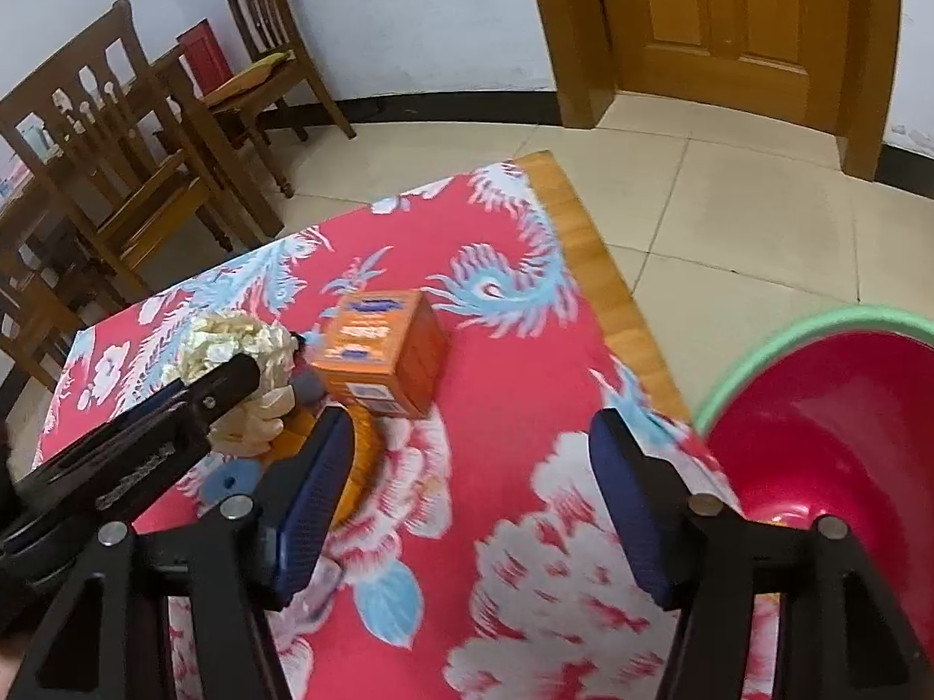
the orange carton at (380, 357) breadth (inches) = 2
